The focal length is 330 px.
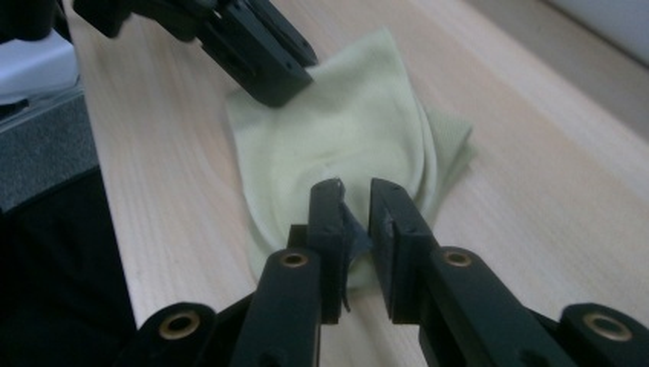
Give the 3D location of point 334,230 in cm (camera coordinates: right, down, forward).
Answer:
(0.2, 1.0, 7.2)

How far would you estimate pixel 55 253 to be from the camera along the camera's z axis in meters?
0.221

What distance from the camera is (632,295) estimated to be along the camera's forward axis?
112 mm

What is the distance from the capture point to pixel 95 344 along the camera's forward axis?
198 millimetres

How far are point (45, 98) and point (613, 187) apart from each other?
1.390 m

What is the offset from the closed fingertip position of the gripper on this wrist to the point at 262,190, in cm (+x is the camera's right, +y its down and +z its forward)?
(-3.2, -0.4, 1.6)

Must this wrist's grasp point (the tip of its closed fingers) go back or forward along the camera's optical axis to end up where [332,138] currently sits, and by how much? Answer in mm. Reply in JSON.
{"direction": "forward", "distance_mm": 19}

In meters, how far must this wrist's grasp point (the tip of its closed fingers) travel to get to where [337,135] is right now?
0.032

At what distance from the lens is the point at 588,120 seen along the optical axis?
144mm

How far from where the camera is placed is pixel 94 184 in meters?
0.276

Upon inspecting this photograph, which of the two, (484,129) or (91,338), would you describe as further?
(91,338)

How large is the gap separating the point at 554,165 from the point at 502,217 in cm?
3.4

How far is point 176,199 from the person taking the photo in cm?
14.9

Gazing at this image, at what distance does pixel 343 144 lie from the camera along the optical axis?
0.128m

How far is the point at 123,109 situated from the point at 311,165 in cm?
12.1

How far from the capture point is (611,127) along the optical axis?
14.2 centimetres

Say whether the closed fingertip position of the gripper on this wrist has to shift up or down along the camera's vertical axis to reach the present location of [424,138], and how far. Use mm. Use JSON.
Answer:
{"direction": "up", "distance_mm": 22}

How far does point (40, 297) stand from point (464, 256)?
25.1 cm

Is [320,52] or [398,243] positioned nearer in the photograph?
[398,243]

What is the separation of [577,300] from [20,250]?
30.8cm

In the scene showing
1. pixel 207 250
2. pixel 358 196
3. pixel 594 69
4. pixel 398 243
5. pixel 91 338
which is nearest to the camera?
pixel 398 243

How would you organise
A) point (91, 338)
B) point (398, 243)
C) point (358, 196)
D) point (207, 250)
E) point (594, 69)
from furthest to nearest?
point (91, 338), point (594, 69), point (207, 250), point (358, 196), point (398, 243)

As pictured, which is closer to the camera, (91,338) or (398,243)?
(398,243)

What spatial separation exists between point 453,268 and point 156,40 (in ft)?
0.706

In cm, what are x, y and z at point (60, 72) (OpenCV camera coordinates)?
(-84.5, -35.6, 105.9)

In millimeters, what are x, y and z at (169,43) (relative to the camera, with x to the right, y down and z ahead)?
(-93, -84, 200)

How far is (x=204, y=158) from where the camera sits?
6.21 inches
